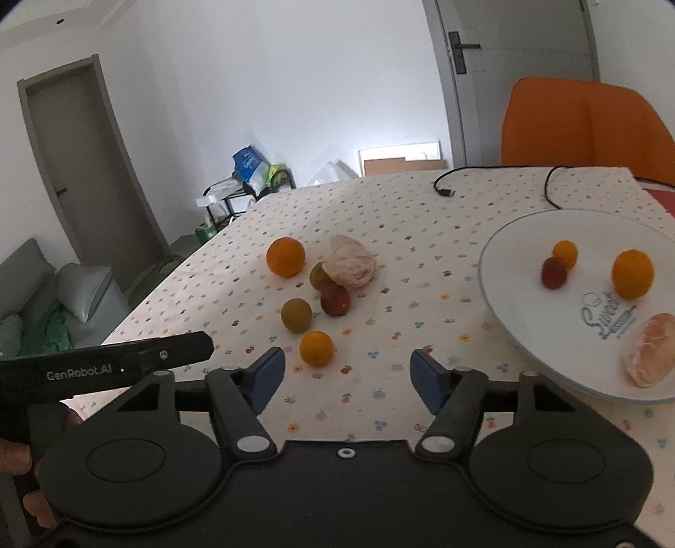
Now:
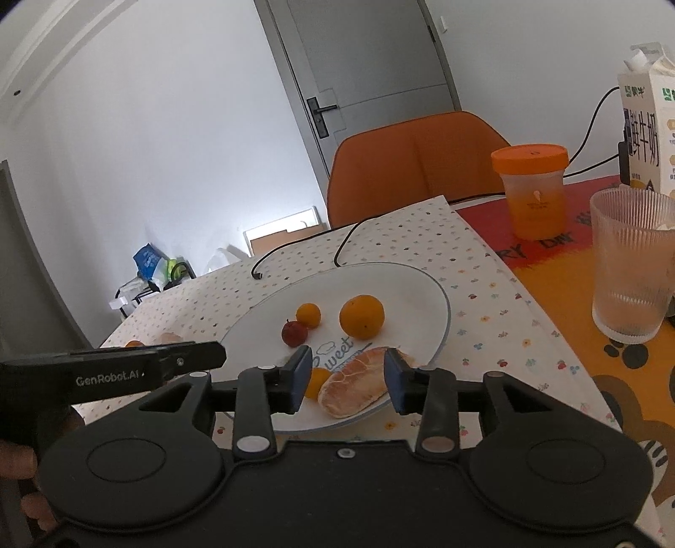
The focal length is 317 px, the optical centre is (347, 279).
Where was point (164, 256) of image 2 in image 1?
[265, 160]
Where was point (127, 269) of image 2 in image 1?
[220, 169]
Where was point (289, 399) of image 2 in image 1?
on the gripper
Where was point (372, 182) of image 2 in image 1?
[546, 130]
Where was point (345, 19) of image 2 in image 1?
out of view
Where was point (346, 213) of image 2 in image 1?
[517, 155]
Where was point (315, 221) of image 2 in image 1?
[437, 156]
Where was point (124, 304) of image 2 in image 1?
[212, 203]
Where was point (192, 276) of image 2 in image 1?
[293, 185]
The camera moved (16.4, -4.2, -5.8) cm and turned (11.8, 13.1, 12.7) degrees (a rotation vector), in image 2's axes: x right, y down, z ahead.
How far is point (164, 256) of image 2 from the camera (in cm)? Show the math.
Match in image 1: (265, 160)
Lens distortion: too large to triangulate
Depth ≈ 190.0 cm
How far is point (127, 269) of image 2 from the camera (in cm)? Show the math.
Match in image 1: (220, 169)
Lens distortion: too large to triangulate
Depth ≈ 197.1 cm
